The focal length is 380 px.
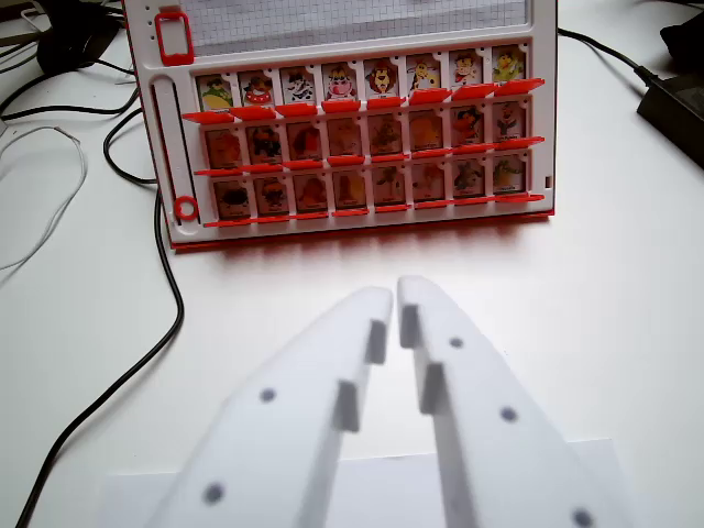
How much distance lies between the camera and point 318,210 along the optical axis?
306 mm

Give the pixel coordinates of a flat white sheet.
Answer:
[593,466]

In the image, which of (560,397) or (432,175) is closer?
(560,397)

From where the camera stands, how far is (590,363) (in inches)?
9.56

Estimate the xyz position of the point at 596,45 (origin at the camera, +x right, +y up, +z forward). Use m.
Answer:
(0.273, 0.237, 0.433)

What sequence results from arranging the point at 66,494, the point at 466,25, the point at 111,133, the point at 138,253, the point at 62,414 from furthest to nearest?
the point at 111,133 > the point at 138,253 > the point at 466,25 > the point at 62,414 > the point at 66,494

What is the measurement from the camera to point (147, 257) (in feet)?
1.02

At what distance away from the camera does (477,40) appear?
10.61 inches

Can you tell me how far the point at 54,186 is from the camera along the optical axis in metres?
0.36

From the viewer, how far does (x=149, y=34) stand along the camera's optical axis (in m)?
0.27

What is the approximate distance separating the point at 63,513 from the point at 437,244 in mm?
292

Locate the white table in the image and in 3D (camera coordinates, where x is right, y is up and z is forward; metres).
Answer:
[616, 285], at (0.185, -0.023, 0.272)

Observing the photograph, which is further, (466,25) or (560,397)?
(466,25)

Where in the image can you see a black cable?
[166, 264]

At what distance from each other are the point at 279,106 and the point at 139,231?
16.6 cm

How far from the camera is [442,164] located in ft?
0.97

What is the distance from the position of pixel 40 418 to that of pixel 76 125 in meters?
0.32

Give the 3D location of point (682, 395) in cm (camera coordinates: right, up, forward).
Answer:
(19.7, -8.6, 22.8)

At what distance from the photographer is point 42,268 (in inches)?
12.20

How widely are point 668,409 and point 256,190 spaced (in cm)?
30.9

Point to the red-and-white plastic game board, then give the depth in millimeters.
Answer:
[358, 120], 289 millimeters
